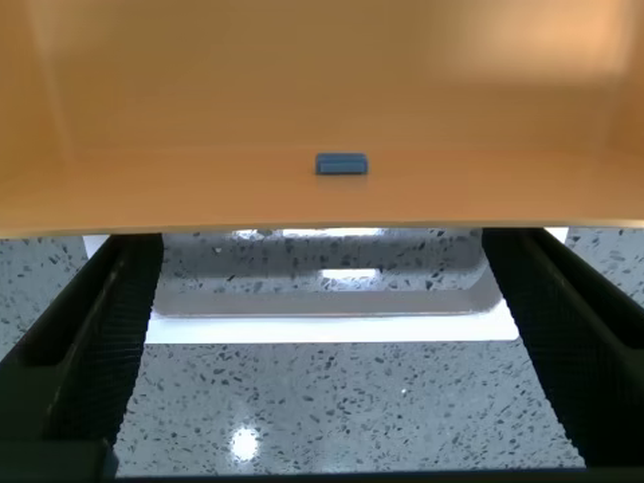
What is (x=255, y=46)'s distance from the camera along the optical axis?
0.136 m

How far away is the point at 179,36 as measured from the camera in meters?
0.133

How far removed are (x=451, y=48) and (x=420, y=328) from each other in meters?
0.106

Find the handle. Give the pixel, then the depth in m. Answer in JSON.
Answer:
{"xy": [324, 319], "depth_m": 0.180}

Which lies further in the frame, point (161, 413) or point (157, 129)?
point (161, 413)

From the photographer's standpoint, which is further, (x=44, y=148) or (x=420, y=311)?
(x=420, y=311)

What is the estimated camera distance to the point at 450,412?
21.2cm

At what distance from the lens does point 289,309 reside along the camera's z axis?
18.1cm

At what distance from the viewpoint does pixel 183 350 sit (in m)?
0.186

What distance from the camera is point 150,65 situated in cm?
13.5

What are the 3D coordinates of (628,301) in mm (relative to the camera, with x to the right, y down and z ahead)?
(57, 11, 85)

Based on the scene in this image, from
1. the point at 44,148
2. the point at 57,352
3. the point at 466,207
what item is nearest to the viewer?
the point at 57,352

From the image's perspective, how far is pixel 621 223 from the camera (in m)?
0.096

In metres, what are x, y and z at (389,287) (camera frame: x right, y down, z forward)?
(0.027, 0.019, 0.181)

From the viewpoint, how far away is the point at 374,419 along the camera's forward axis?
210 mm

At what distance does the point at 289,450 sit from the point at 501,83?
18.6cm

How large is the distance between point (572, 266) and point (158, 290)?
0.470ft

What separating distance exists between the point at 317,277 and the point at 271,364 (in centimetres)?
4.8
